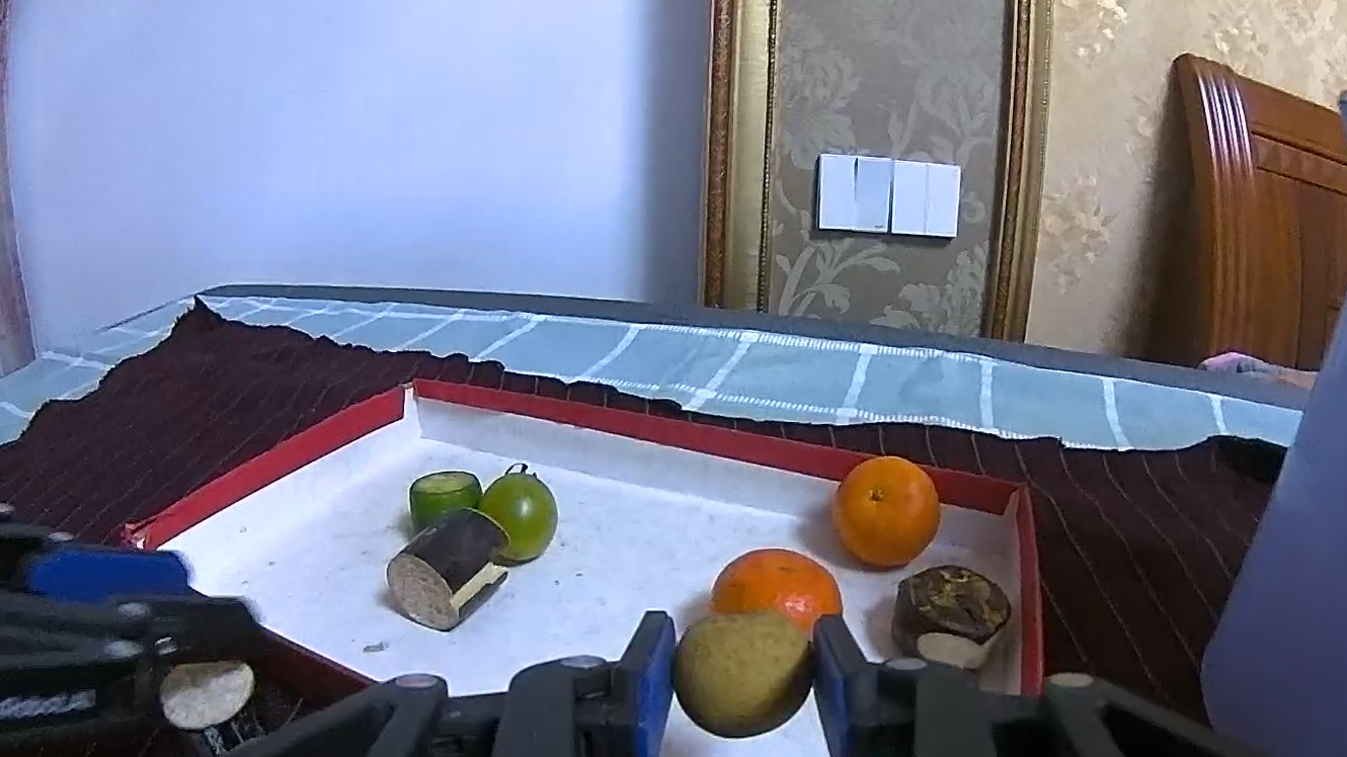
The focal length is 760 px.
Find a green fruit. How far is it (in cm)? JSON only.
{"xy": [518, 500], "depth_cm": 28.5}
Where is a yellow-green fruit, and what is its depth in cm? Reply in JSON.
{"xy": [743, 678], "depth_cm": 12.6}
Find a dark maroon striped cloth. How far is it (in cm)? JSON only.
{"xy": [1142, 536], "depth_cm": 32.4}
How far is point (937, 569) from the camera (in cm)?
26.0
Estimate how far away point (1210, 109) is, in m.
0.799
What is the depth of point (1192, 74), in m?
0.810
